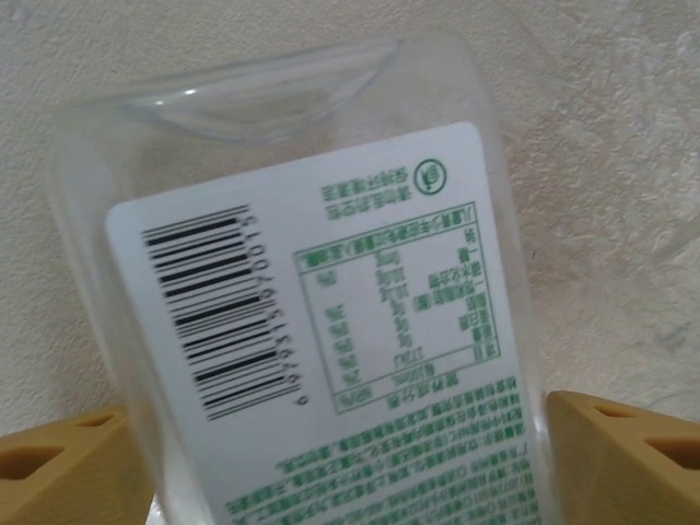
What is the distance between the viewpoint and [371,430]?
0.063 m

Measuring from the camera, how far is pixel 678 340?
0.417 feet

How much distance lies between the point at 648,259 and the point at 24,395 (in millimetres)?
161

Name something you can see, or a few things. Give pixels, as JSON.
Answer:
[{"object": "clear bottle", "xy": [306, 219]}]

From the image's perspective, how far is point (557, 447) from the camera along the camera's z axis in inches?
3.33

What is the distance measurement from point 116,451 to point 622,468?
3.37 inches

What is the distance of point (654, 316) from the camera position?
0.124m

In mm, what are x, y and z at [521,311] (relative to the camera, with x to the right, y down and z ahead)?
(47, 14, 114)

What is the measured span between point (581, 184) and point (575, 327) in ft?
0.130

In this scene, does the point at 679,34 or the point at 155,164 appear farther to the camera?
the point at 679,34

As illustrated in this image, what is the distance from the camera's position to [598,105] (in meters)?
0.110

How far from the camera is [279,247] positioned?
56 mm

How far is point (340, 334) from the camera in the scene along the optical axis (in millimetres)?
60

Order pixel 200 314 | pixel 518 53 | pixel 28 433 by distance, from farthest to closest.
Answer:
pixel 518 53, pixel 28 433, pixel 200 314

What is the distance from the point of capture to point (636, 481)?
0.061 meters

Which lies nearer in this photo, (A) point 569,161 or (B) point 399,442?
(B) point 399,442

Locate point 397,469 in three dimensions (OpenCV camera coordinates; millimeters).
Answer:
(8, 32, 65)
